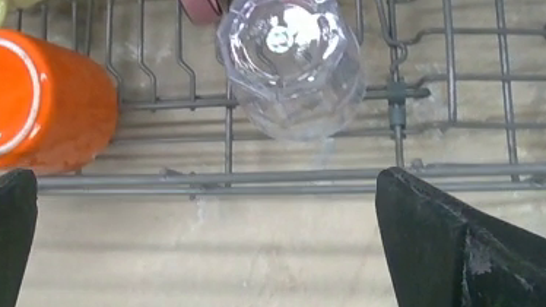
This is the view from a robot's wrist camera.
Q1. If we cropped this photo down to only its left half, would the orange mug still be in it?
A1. Yes

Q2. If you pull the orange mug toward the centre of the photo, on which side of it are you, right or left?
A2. Right

